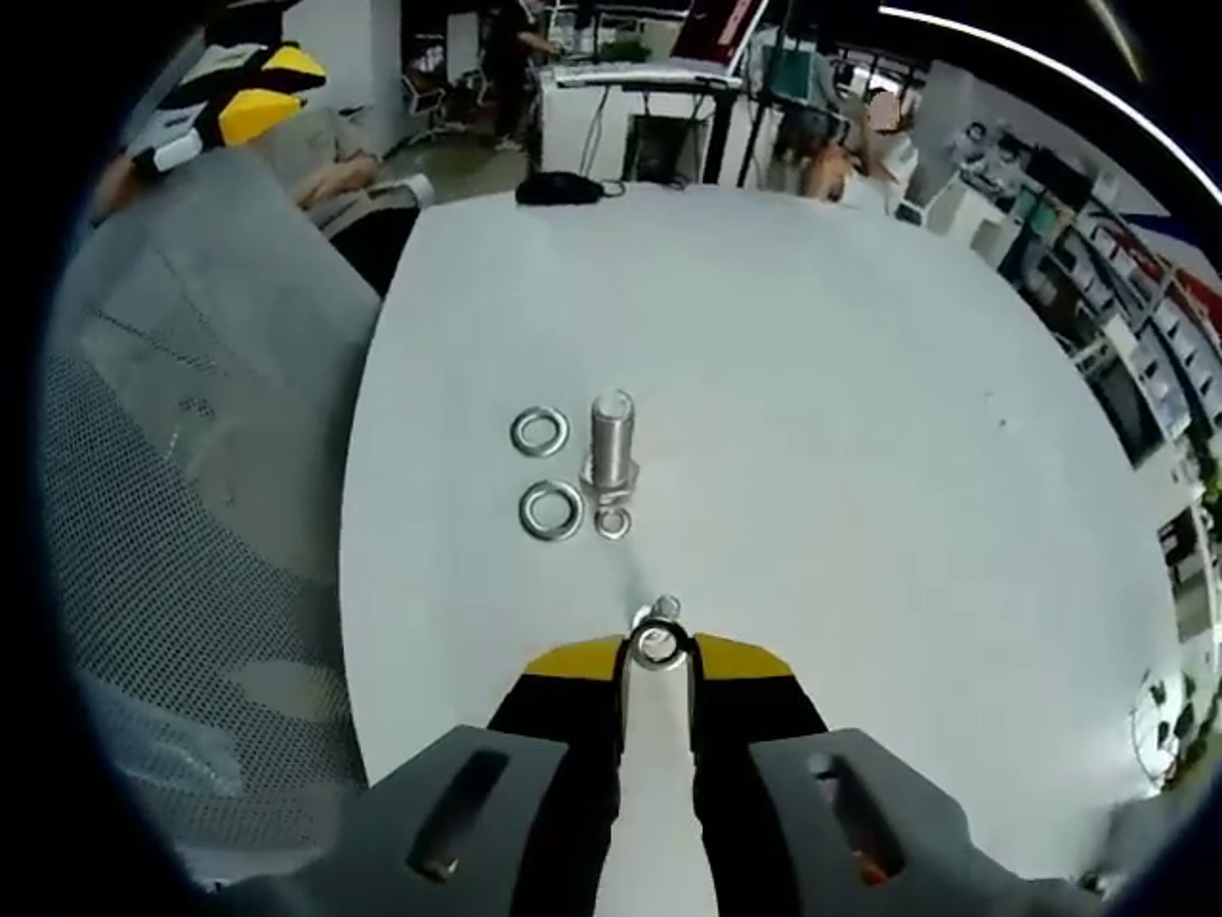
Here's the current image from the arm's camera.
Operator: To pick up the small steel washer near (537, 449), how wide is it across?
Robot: 36 mm
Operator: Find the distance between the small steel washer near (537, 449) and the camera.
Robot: 234 mm
